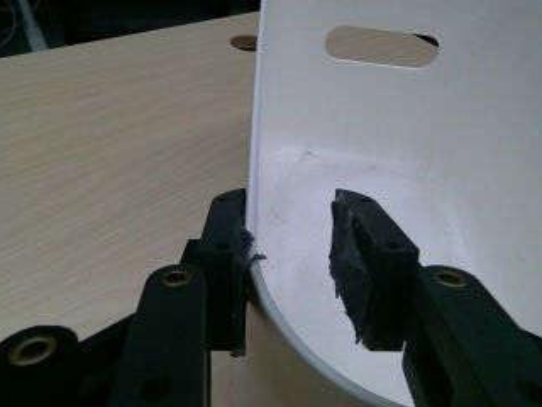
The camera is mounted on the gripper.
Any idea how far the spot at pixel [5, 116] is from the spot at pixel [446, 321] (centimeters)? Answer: approx. 40.1 centimeters
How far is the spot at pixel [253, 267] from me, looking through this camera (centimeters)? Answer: approx. 8.9 centimeters
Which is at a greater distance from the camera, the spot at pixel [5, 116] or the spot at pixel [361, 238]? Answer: the spot at pixel [5, 116]
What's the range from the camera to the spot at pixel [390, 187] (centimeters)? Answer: approx. 31.2 centimeters
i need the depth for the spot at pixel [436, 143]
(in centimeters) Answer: approx. 31.8 centimeters
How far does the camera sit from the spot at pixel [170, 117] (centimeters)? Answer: approx. 35.8 centimeters
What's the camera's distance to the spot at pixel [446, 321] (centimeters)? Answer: approx. 6.1 centimeters
